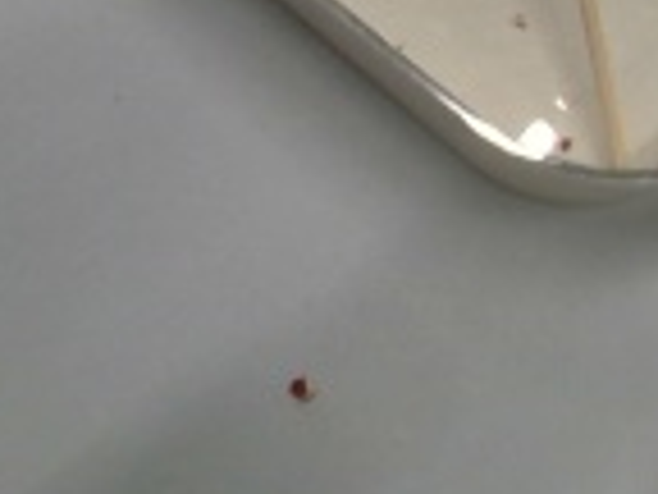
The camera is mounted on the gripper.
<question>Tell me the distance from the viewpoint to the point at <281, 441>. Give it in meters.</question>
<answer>0.144 m</answer>
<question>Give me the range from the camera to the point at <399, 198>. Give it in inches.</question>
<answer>6.6 in</answer>
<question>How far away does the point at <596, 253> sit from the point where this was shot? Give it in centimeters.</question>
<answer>16.7 cm</answer>
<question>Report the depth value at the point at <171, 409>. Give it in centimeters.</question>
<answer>14.4 cm</answer>
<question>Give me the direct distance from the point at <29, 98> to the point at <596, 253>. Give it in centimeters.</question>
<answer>9.9 cm</answer>
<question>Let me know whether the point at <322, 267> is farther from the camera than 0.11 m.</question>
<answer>yes</answer>
